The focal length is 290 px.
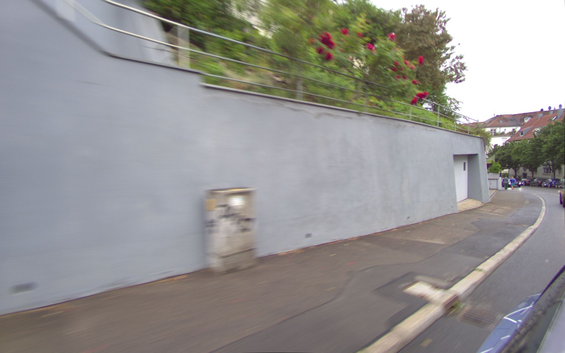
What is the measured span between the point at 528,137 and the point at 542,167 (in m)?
7.13

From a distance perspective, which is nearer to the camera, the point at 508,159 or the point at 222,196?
the point at 222,196

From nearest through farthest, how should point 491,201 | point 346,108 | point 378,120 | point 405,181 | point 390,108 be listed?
1. point 346,108
2. point 378,120
3. point 405,181
4. point 390,108
5. point 491,201

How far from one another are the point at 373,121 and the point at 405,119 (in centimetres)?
174

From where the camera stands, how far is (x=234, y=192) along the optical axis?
3966 millimetres

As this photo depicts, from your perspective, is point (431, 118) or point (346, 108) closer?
point (346, 108)

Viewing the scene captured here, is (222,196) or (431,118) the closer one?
(222,196)

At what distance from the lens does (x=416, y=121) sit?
877 cm

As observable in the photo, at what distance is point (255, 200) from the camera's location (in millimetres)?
4679

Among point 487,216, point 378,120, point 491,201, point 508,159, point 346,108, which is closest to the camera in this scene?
point 346,108

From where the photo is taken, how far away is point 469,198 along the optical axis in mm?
14611

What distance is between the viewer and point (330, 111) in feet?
20.1

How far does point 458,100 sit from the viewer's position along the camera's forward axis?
1633 cm

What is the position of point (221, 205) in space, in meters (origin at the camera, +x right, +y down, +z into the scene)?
(-0.76, 0.42, 3.87)

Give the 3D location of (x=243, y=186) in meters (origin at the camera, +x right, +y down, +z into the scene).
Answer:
(-0.54, 0.19, 4.49)

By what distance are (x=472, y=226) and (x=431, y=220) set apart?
3.49 ft

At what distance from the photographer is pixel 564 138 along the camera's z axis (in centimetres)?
4353

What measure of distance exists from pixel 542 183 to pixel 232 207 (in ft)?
225

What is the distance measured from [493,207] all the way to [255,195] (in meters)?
12.6

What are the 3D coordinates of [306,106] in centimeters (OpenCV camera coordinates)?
(53, -123, 561)

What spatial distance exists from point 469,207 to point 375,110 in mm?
7515

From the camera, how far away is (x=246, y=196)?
4107 millimetres

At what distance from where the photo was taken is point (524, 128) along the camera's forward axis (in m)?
72.9
